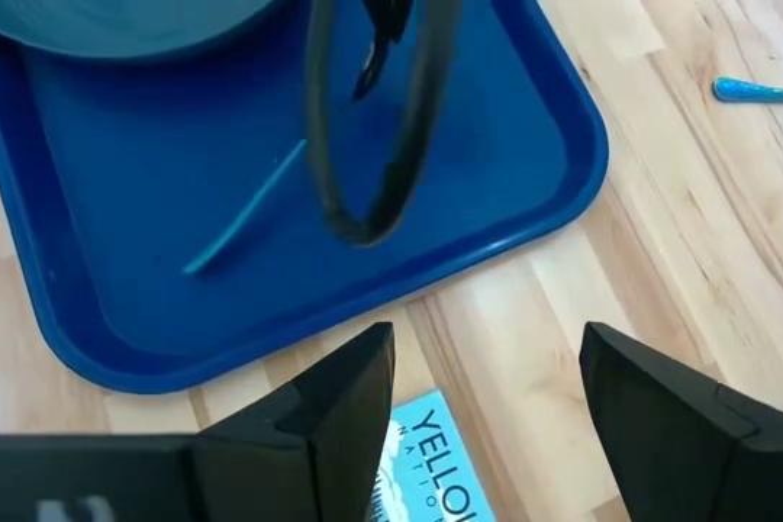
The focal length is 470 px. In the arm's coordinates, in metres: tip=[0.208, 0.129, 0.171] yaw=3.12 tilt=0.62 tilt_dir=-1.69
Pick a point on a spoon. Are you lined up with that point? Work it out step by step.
Spoon: at (737, 92)
Going straight down, the gripper lands at: (440, 371)
Error right in the picture ≈ 0.228 m
Error up in the picture ≈ 0.208 m
Picture right, in the arm's axes = (cos(yaw), sin(yaw)) = (cos(3.12), sin(3.12)) = (-1.000, 0.022)
Picture up, in the arm's axes = (-sin(yaw), cos(yaw)) = (-0.022, -1.000)
Move = error right * picture right + error up * picture up = 0.228 * (-1.000, 0.022) + 0.208 * (-0.022, -1.000) = (-0.233, -0.203) m
Goal = tip + move = (0.208, 0.129) + (-0.233, -0.203) = (-0.025, -0.074) m
Distance to move = sqrt((-0.233)^2 + (-0.203)^2) = 0.309 m
Lined up (within 0.02 m)? 0.309 >= 0.02, so no
